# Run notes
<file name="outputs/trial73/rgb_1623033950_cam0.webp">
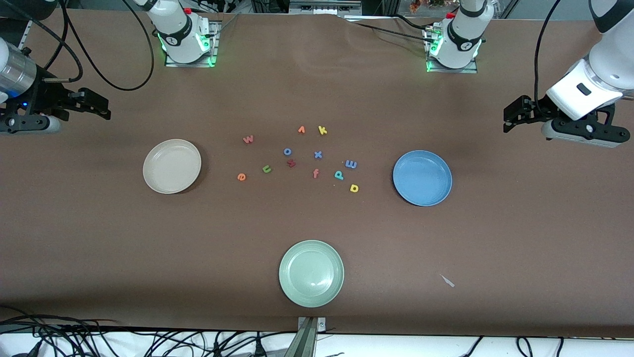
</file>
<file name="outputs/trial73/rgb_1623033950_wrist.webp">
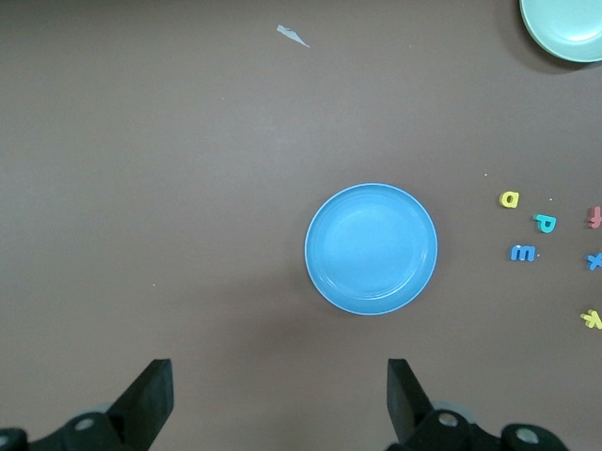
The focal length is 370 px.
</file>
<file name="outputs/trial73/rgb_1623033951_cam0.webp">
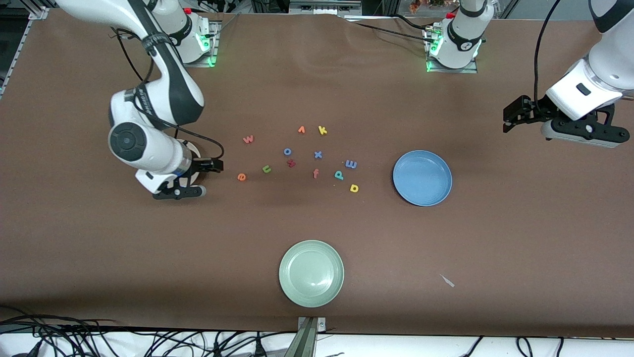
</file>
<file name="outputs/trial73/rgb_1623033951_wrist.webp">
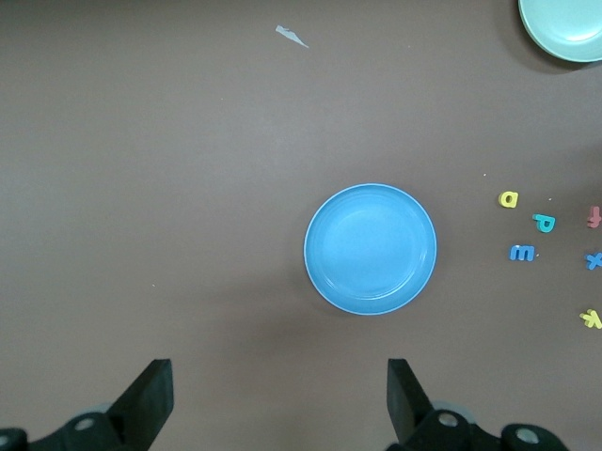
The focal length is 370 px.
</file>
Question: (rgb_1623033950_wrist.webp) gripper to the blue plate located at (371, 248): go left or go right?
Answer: right

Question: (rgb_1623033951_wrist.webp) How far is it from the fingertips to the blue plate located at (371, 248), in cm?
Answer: 40.9

